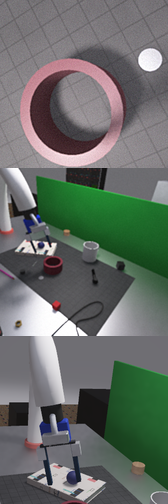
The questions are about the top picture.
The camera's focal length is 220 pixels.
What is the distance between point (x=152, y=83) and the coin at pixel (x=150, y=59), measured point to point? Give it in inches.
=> ~0.9 inches
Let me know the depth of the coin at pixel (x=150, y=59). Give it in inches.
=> Somewhere near 8.7 inches.
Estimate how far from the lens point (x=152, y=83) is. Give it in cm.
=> 22.3 centimetres or so.
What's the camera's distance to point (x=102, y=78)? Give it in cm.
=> Looks like 18.7 centimetres.
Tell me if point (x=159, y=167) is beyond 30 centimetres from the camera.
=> No.
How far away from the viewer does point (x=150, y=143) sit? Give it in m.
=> Close to 0.224 metres.
